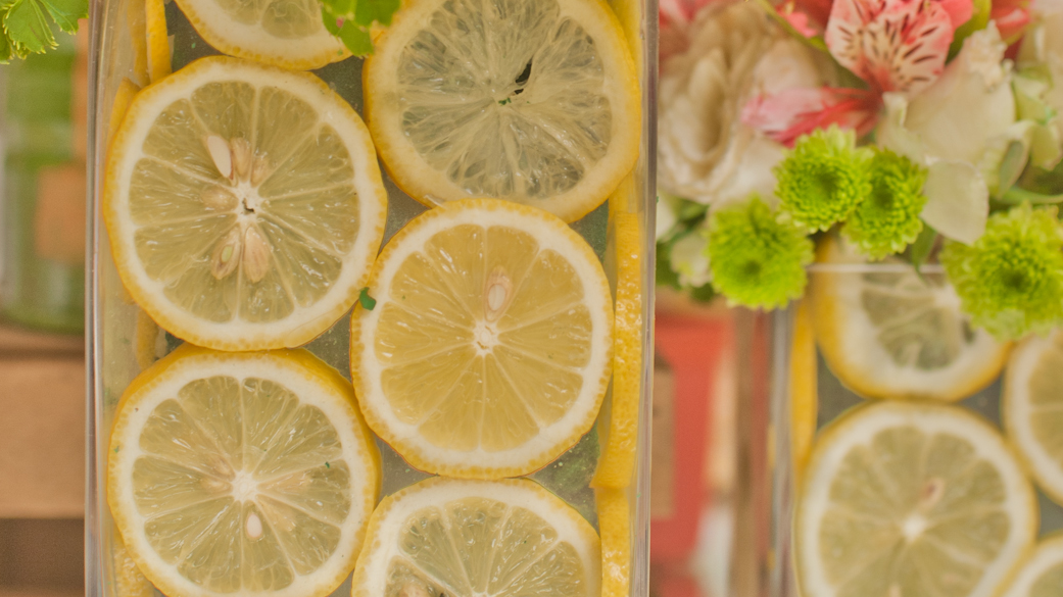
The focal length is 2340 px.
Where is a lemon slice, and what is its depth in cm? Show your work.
Position in the image: (243, 203)
Opposite edges: (199, 59), (287, 343)
Size in the image = √((287 - 199)² + (343 - 59)²) = 297 px
True size ≈ 6.5 cm
Distance = focal length × true size / size in the image = 2340 × 6.5 / 297 = 51.2 cm
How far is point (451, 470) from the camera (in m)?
0.515
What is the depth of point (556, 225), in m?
0.514
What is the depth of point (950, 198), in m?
0.559
